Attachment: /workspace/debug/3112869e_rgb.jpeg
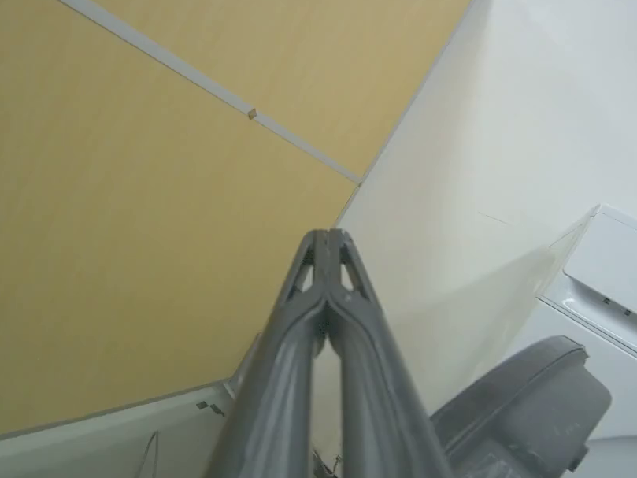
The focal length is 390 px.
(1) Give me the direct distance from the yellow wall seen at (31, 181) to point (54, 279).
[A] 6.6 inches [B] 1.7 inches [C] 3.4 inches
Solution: A
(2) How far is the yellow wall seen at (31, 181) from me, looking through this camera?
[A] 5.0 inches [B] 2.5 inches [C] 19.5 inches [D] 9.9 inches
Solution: C
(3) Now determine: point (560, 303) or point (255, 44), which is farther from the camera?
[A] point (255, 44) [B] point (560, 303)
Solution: A
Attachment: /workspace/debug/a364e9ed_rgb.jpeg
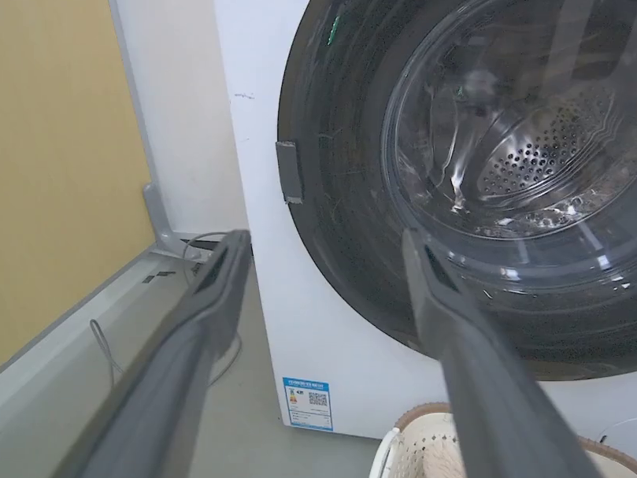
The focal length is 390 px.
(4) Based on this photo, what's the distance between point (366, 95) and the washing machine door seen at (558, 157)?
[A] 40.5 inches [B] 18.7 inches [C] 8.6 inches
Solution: C
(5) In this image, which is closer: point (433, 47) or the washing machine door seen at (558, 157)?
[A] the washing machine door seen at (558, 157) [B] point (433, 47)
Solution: B
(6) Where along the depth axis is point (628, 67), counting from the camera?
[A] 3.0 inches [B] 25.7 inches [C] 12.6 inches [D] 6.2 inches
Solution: C
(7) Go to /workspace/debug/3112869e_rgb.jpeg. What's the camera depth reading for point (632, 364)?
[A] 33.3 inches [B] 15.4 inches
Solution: B
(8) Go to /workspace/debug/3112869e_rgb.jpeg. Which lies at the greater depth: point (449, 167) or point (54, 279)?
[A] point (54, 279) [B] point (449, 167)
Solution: B
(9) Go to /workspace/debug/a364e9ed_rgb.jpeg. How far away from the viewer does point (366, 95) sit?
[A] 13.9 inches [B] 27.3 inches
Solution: A
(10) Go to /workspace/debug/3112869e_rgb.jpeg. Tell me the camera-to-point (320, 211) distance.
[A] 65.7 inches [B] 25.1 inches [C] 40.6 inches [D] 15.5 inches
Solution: C
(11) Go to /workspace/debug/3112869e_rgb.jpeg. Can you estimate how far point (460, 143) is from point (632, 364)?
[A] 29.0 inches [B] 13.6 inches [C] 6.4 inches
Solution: A
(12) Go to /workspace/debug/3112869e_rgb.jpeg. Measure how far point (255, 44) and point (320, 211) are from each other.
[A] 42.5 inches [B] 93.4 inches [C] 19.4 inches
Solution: C
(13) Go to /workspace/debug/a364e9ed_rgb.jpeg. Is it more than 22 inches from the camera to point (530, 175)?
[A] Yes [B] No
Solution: B
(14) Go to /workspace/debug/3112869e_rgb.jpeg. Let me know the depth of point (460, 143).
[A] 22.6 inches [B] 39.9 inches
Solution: B
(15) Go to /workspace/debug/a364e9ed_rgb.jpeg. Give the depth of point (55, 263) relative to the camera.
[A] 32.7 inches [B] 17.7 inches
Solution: A
